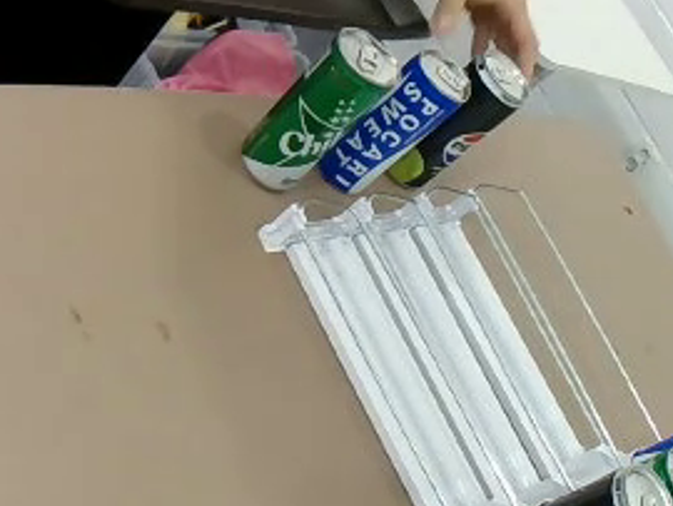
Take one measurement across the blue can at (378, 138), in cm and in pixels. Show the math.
Real size ≈ 13.6 cm
Opposite edges: (332, 185), (452, 65)
Apparent size = √((452 − 332)² + (185 − 65)²) = 170 px
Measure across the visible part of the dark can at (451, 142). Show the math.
Real size ≈ 13.4 cm
Opposite edges: (418, 186), (512, 63)
Apparent size = √((512 − 418)² + (186 − 63)²) = 155 px
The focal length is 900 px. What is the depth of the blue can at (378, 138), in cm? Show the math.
Depth = focal length × real size ÷ apparent size = 900 × 13.6 ÷ 170 = 72.0 cm
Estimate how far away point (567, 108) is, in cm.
223.1
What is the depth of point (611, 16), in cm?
155.2
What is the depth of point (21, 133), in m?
0.510
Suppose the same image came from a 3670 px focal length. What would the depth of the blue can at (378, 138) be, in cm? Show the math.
Depth = focal length × real size ÷ apparent size = 3670 × 13.6 ÷ 170 = 293.6 cm
